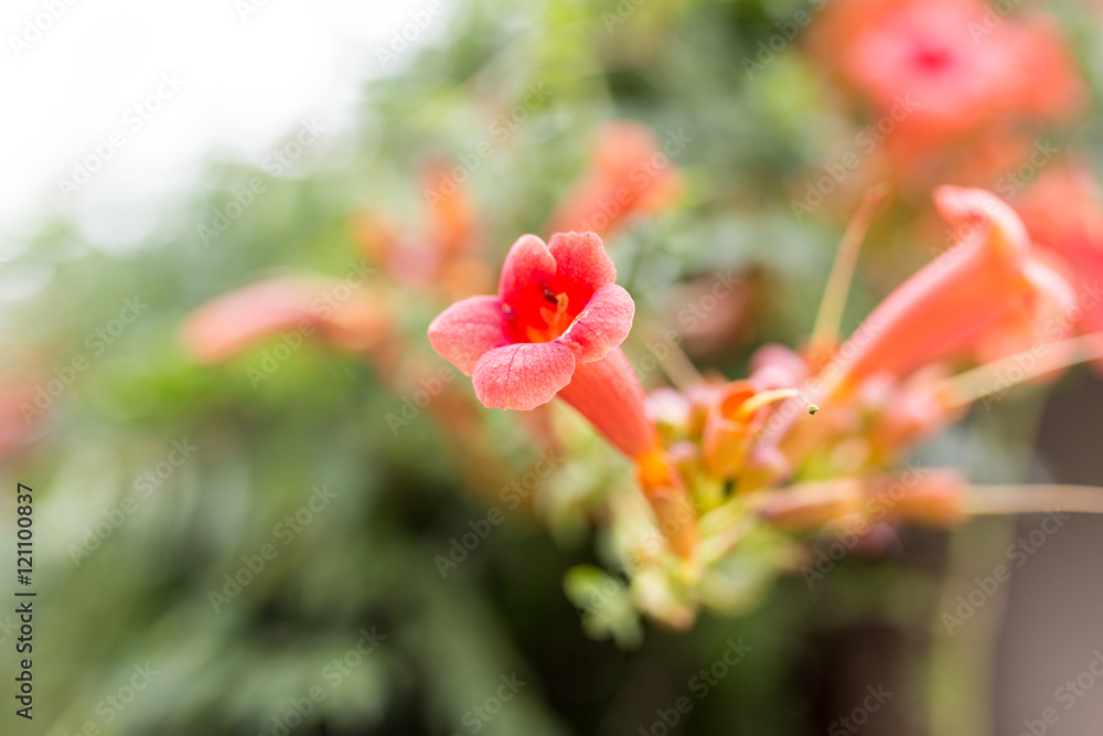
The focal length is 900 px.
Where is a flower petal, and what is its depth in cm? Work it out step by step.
Position in the image: (523, 374)
Edge pixels: (474, 387), (574, 361)
Apparent size = √((574 − 474)² + (387 − 361)²) = 103 px
True size ≈ 1.5 cm
Distance = focal length × true size ÷ apparent size = 900 × 1.5 ÷ 103 = 13.1 cm
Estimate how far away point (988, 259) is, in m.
0.188
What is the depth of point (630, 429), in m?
0.167
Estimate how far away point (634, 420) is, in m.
0.166
